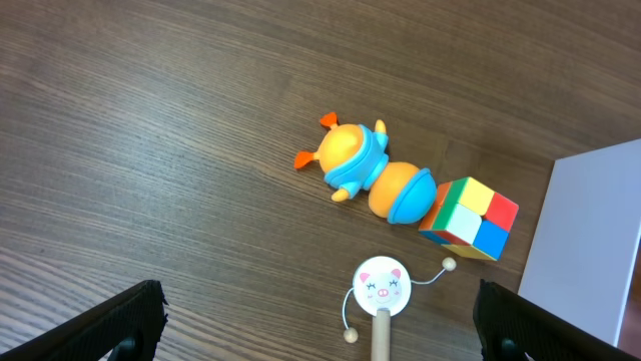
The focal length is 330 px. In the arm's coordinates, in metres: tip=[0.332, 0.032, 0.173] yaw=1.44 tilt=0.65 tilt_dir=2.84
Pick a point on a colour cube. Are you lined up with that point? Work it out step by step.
Colour cube: pixel (468, 221)
Spot straight below the gripper: (290, 260)
Error right in the image ≈ 0.136 m
Error up in the image ≈ 0.033 m
Image right, in the arm's axes = (cos(yaw), sin(yaw)) = (cos(1.44), sin(1.44)) = (0.130, 0.991)
Image up, in the arm's axes = (-sin(yaw), cos(yaw)) = (-0.991, 0.130)
Move = error right × image right + error up × image up = 0.136 × (0.130, 0.991) + 0.033 × (-0.991, 0.130) = (-0.015, 0.139) m
New position = tip + move = (0.332, 0.032) + (-0.015, 0.139) = (0.317, 0.171) m
Distance to move = √((-0.015)² + 0.139²) = 0.140 m
Lined up (within 0.02 m)? 0.140 ≥ 0.02, so no
